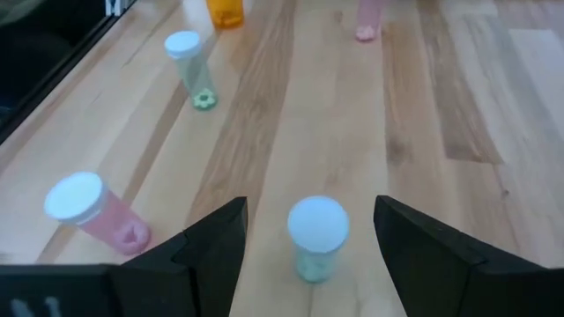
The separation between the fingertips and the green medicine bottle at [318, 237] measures 0.7 in.
